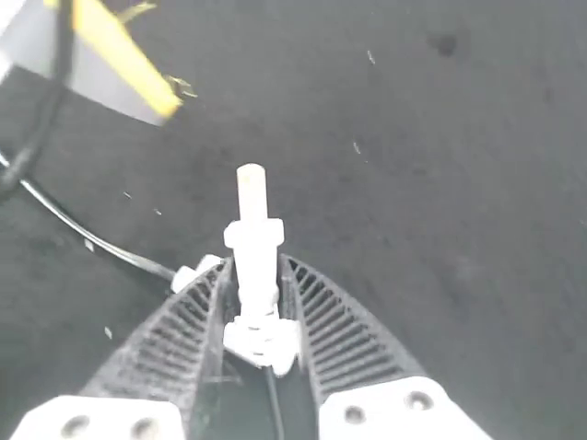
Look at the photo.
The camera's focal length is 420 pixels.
Of the slim white plug at (252, 234) and the spot at pixel (507, 247), which lies nearer to the camera? -> The slim white plug at (252, 234).
Work out how far the spot at pixel (511, 45) is from the camera's viewpoint. (Unit: cm) -> 26.7 cm.
If I'm looking through this camera, how far away is the spot at pixel (50, 120) in cm? -> 20.2 cm.
Can you see whether the spot at pixel (299, 242) or the spot at pixel (240, 294) is farther from the camera? -> The spot at pixel (299, 242).
what is distance of the spot at pixel (218, 41) to the camera
(Unit: cm) -> 23.2 cm.
